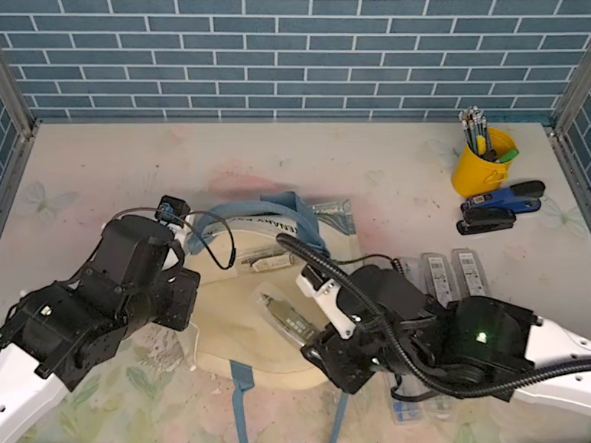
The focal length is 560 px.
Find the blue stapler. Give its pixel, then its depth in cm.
(525, 196), 107.2 cm
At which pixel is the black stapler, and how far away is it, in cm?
(475, 219), 104.8 cm
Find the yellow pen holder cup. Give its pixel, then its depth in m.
(474, 176), 1.046 m
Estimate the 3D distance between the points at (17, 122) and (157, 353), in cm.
65.2
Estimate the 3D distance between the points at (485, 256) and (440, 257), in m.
0.09
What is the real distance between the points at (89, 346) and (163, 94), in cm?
81.9
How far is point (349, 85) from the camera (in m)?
1.21
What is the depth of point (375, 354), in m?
0.59
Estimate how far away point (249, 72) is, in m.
1.19
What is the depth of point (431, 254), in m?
1.01
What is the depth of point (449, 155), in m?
1.19
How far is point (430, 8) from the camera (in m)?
1.06
